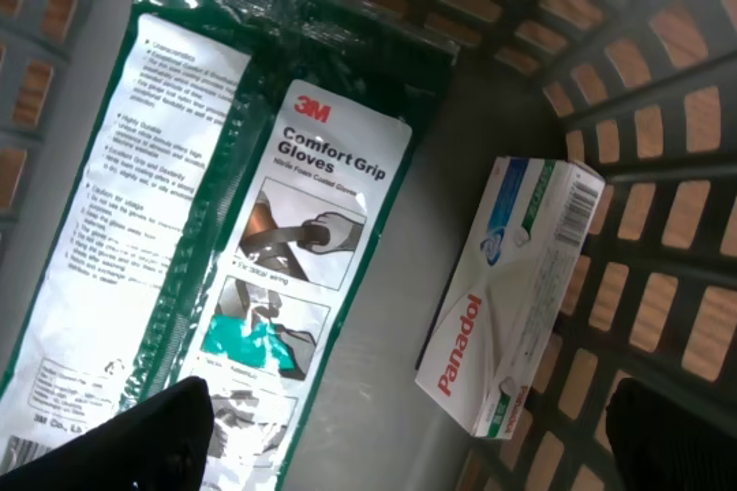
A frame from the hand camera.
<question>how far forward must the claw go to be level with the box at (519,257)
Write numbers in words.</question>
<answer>ten centimetres</answer>
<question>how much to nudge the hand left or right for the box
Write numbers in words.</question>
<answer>five centimetres right</answer>
